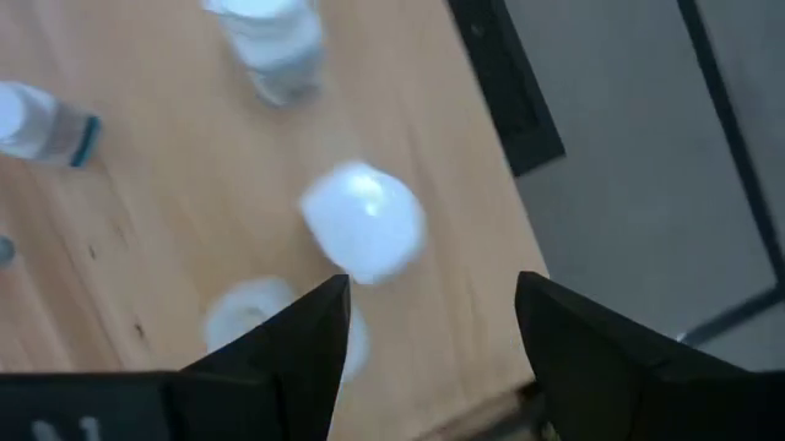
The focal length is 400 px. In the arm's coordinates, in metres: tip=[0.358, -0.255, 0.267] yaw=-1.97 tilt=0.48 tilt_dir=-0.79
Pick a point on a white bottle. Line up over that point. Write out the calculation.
White bottle: pixel (47, 128)
Spot straight below the gripper: (376, 274)
Error right in the picture: about -0.217 m
Error up in the picture: about 0.097 m
Picture right, in the arm's axes = (cos(yaw), sin(yaw)) = (cos(-1.97), sin(-1.97)) = (-0.389, -0.921)
Picture up, in the arm's axes = (-sin(yaw), cos(yaw)) = (0.921, -0.389)
Move = error right * picture right + error up * picture up = -0.217 * (-0.389, -0.921) + 0.097 * (0.921, -0.389) = (0.174, 0.162) m
Goal = tip + move = (0.358, -0.255) + (0.174, 0.162) = (0.532, -0.093) m
Length of the move = sqrt(0.174^2 + 0.162^2) = 0.238 m
Lined up before the move (within 0.02 m)? 0.238 >= 0.02, so no
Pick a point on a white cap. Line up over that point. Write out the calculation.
White cap: pixel (15, 110)
Spot straight below the gripper: (376, 274)
Error right in the picture: about -0.224 m
Error up in the picture: about 0.102 m
Picture right, in the arm's axes = (cos(yaw), sin(yaw)) = (cos(-1.97), sin(-1.97)) = (-0.389, -0.921)
Picture up, in the arm's axes = (-sin(yaw), cos(yaw)) = (0.921, -0.389)
Move = error right * picture right + error up * picture up = -0.224 * (-0.389, -0.921) + 0.102 * (0.921, -0.389) = (0.181, 0.167) m
Goal = tip + move = (0.358, -0.255) + (0.181, 0.167) = (0.539, -0.088) m
Length of the move = sqrt(0.181^2 + 0.167^2) = 0.246 m
Lined up before the move (within 0.02 m)? 0.246 >= 0.02, so no
